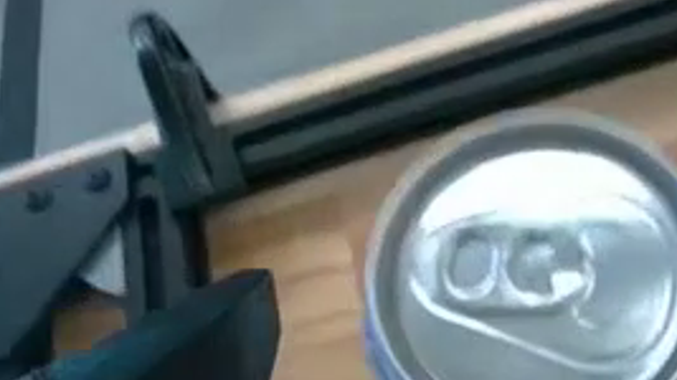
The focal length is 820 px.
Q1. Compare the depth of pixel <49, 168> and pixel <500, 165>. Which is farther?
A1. pixel <49, 168>

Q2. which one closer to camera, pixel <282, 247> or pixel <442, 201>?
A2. pixel <442, 201>

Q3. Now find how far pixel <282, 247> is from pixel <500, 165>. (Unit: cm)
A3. about 15.4 cm

